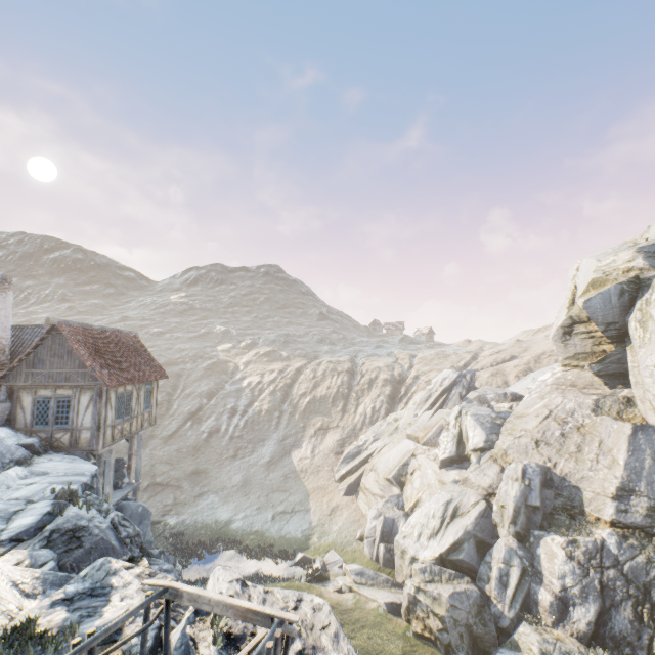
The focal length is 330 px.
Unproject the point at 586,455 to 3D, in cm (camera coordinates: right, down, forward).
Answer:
(1417, 702, 1789)

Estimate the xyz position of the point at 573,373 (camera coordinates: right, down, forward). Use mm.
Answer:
(17744, 3283, 23609)

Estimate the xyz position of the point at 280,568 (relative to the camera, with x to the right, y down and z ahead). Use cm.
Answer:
(-310, 1603, 2178)

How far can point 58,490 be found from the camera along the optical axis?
966cm

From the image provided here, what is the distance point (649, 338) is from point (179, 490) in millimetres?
36943

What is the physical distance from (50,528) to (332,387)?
42600 mm

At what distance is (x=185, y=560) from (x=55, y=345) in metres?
17.4

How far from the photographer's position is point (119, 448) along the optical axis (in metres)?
35.8

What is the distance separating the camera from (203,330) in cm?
7744

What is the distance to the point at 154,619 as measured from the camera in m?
3.57

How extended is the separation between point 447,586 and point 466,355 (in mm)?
46207

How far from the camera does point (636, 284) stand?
19.1 meters

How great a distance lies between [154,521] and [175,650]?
27.9 meters

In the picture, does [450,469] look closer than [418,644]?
No

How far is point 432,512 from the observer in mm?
20703

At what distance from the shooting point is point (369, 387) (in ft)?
159

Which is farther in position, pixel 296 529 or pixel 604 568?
pixel 296 529

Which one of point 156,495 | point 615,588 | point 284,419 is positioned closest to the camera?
point 615,588

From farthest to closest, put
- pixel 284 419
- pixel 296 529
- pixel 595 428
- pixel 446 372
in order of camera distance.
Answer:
1. pixel 284 419
2. pixel 446 372
3. pixel 296 529
4. pixel 595 428

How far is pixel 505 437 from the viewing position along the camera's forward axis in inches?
894

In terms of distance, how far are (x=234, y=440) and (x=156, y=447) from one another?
858 cm

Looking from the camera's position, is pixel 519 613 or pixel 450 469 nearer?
pixel 519 613

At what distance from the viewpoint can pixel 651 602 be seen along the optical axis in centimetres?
1291
